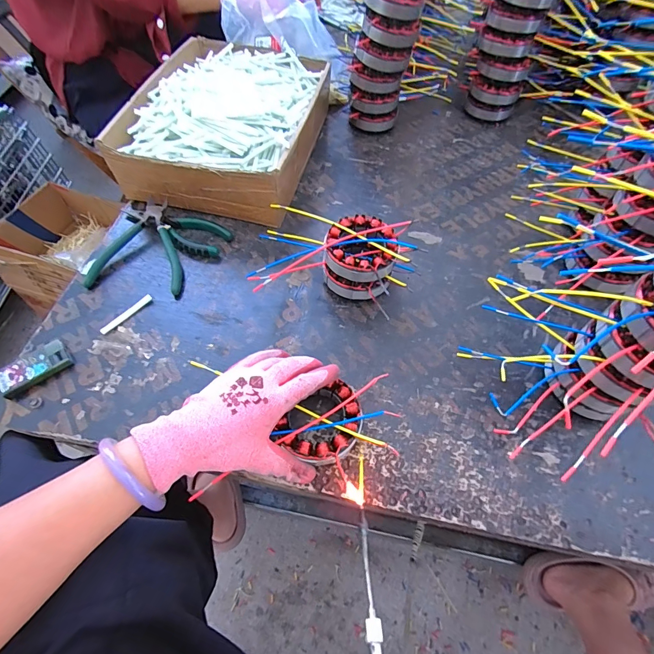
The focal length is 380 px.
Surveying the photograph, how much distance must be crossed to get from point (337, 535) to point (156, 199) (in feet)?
2.441

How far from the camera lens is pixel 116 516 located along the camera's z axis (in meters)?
0.277

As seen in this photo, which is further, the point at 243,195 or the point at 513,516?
the point at 243,195

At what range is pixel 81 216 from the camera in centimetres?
100.7

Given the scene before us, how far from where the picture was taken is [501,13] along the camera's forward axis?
591 mm

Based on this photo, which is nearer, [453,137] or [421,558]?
[453,137]

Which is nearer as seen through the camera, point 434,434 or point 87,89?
point 434,434

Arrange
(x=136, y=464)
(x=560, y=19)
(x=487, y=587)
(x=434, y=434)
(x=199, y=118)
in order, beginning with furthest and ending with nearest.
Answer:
(x=487, y=587) → (x=560, y=19) → (x=199, y=118) → (x=434, y=434) → (x=136, y=464)

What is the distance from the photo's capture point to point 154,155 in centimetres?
48.1

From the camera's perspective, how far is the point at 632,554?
0.331 m

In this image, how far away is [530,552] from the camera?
0.661 meters

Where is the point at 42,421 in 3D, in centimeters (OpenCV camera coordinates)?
(-28.7, 9.5, 38.0)

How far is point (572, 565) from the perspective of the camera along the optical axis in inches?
24.10

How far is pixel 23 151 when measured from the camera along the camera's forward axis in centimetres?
105.2

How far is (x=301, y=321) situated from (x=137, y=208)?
0.302 metres

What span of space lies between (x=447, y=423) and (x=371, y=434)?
0.263ft

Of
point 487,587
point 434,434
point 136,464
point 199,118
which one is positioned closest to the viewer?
point 136,464

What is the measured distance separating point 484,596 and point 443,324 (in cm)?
65.1

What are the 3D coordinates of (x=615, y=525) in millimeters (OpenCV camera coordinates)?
(262, 180, 343)

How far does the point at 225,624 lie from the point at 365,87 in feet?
3.335

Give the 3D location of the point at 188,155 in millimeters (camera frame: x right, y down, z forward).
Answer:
(-178, -220, 485)

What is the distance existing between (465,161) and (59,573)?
0.717 metres

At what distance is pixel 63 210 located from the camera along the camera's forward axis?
3.250ft
